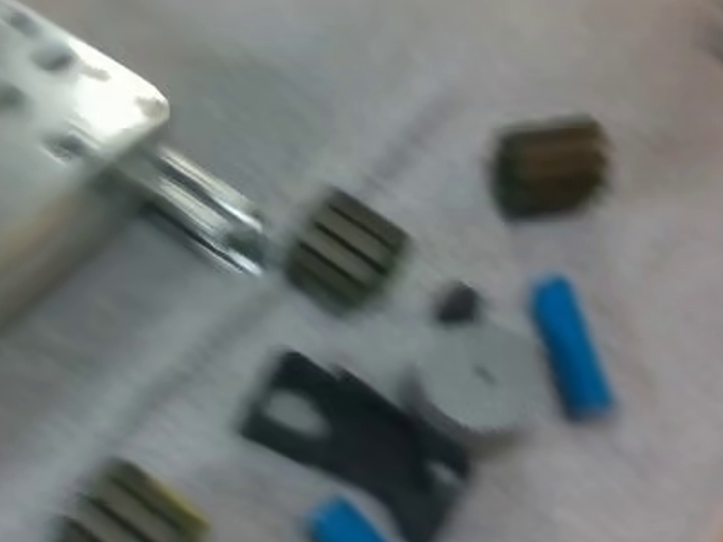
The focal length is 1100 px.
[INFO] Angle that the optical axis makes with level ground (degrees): 52
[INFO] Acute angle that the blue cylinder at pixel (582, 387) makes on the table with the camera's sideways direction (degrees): 78
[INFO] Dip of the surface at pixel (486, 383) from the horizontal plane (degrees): 3
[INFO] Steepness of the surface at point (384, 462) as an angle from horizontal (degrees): 11
